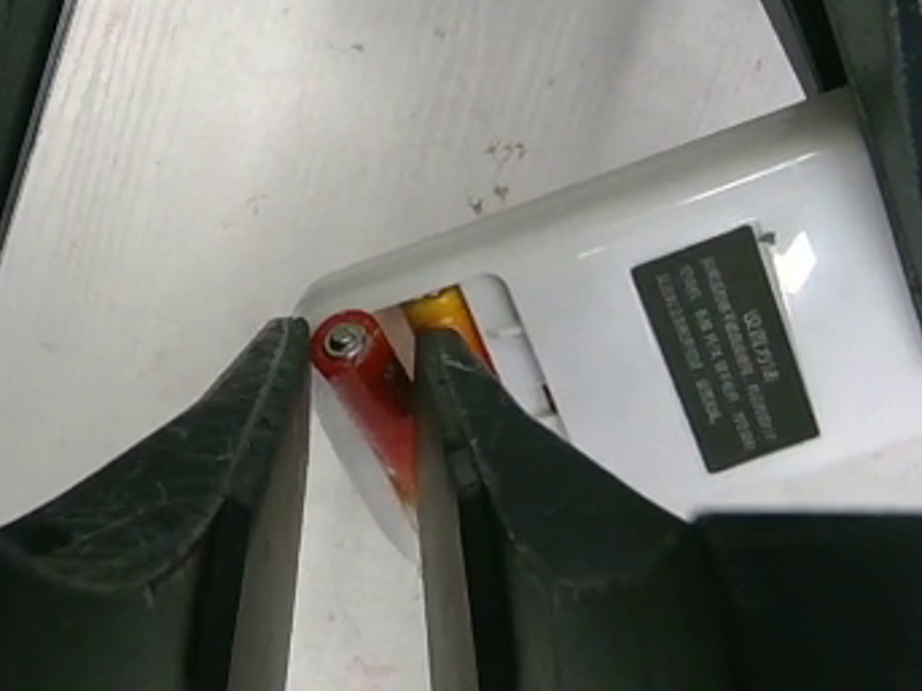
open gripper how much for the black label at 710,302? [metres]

0.017 metres or so.

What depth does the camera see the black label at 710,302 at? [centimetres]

Approximately 14.5 centimetres.

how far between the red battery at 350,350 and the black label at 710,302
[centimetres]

The distance is about 5.0 centimetres.

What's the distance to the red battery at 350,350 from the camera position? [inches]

5.8 inches or so.

